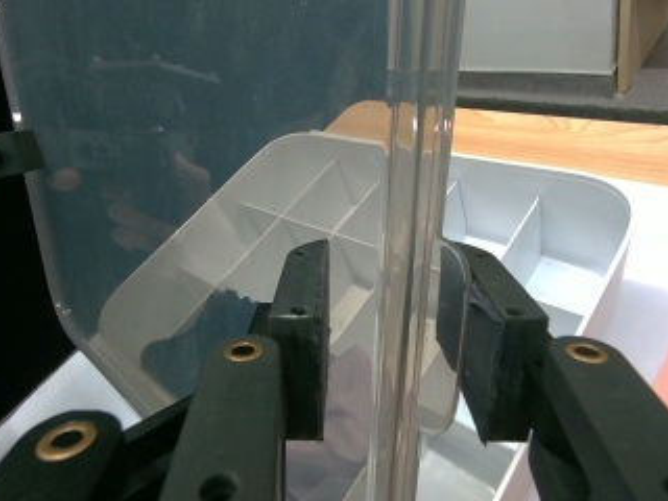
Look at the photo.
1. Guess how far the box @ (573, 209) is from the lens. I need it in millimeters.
about 269 mm
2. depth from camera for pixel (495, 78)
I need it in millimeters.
about 1486 mm
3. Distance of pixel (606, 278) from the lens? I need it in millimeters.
about 208 mm
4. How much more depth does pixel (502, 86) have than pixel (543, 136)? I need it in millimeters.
about 1061 mm
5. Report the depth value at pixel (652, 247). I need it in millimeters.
about 294 mm
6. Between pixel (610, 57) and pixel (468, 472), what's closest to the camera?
pixel (468, 472)
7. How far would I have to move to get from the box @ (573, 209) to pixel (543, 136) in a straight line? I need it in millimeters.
about 192 mm
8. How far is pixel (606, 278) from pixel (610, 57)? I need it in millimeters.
about 1332 mm
